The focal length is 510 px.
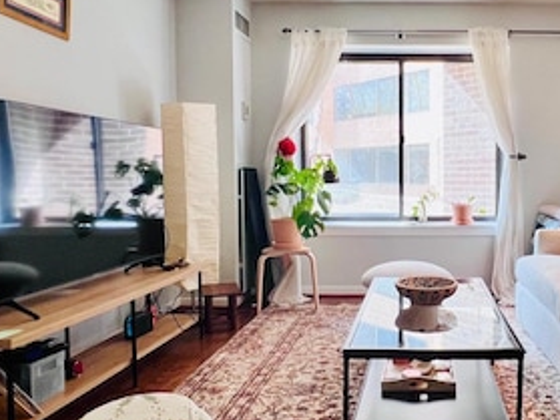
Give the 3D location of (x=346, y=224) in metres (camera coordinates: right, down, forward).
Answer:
(0.62, 0.12, 4.40)

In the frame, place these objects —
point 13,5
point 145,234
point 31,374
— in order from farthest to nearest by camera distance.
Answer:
point 145,234, point 13,5, point 31,374

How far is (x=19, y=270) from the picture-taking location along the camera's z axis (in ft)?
7.56

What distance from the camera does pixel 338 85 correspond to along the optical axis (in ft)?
14.7

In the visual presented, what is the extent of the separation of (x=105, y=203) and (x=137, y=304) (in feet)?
3.19

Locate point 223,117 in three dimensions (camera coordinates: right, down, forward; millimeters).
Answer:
(-353, -705, 4066)

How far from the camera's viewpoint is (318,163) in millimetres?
4091

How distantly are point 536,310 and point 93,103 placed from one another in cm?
277

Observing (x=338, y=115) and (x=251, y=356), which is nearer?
(x=251, y=356)

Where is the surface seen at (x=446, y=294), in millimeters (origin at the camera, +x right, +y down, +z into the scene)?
(704, 353, 2014)

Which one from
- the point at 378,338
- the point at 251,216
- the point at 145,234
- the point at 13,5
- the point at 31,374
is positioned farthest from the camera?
the point at 251,216

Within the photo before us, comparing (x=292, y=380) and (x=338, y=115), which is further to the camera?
(x=338, y=115)

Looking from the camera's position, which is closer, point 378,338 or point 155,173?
point 378,338

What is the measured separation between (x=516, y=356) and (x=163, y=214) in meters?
2.30

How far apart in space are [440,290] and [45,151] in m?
1.74

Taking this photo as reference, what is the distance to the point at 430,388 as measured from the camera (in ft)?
6.40

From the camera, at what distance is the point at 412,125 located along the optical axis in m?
4.30

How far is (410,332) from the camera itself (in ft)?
6.16

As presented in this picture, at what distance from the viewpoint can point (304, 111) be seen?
4306 mm

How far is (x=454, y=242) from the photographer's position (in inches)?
160

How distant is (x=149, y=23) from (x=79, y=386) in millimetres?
2412

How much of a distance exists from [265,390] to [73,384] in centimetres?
78

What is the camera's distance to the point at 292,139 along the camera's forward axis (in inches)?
174
